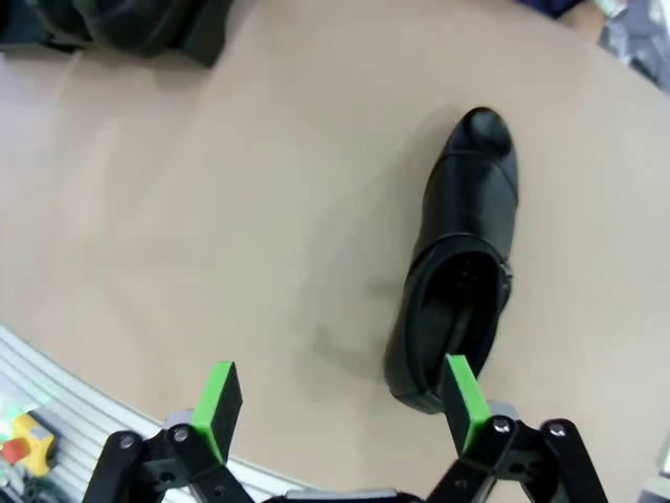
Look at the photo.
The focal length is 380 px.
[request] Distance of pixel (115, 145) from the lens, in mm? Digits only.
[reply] 358
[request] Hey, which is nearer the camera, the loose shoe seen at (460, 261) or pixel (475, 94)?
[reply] loose shoe seen at (460, 261)
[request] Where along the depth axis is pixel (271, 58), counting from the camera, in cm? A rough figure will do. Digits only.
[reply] 36
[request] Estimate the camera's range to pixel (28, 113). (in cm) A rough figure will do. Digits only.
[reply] 37
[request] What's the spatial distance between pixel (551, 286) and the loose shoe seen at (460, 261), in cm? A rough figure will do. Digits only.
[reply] 14
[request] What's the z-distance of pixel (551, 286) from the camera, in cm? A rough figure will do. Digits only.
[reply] 33
